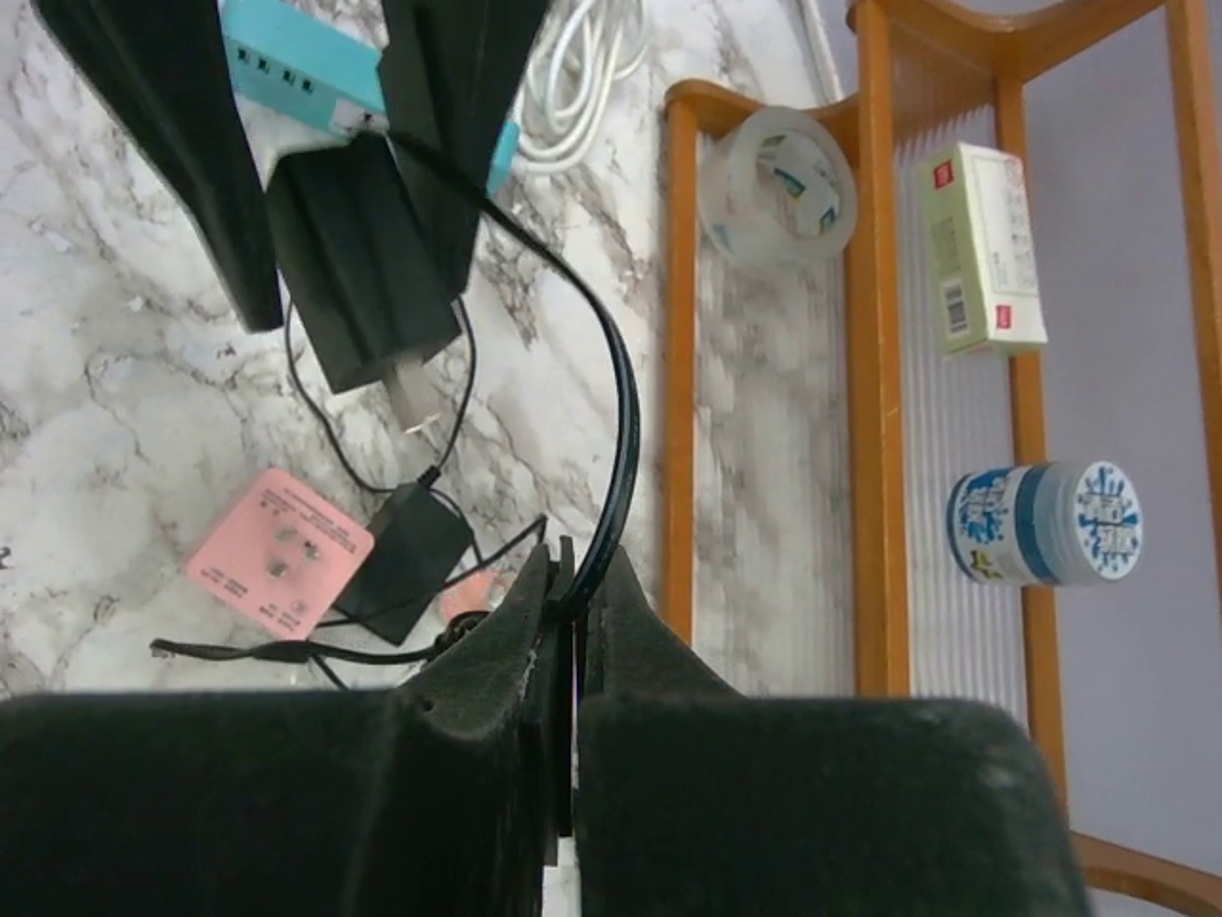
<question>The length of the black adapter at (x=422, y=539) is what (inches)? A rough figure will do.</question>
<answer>approx. 3 in</answer>
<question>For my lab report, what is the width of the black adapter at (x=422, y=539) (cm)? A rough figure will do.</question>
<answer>approx. 4 cm</answer>
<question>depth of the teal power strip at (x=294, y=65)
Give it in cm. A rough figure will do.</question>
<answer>approx. 37 cm</answer>
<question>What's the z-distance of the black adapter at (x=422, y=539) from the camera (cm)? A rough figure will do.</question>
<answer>approx. 38 cm</answer>
